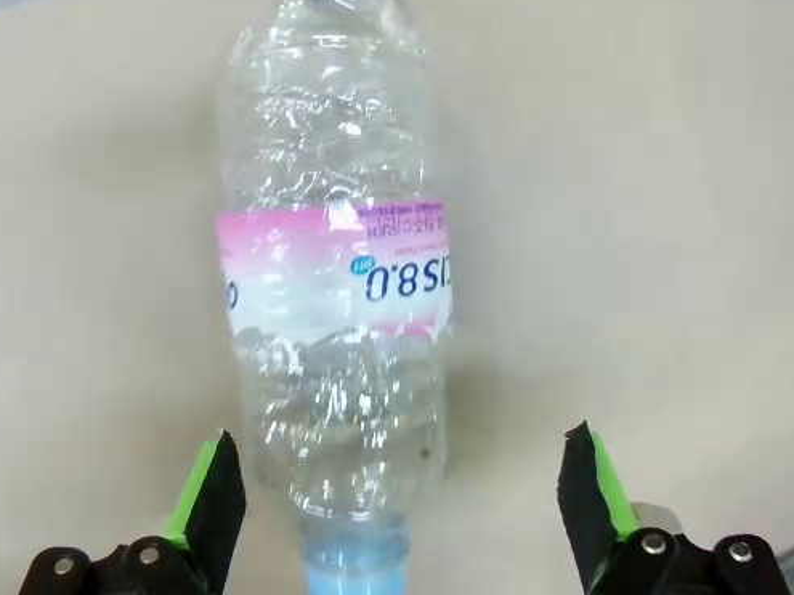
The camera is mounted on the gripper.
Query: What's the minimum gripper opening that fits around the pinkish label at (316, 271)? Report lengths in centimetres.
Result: 2.8 cm
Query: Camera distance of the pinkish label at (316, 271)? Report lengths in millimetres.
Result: 126 mm
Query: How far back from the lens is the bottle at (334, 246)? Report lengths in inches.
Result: 4.9 in
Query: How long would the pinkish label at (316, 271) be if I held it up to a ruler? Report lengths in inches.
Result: 2.1 in
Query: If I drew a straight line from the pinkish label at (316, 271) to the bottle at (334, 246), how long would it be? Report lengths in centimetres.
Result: 0.7 cm
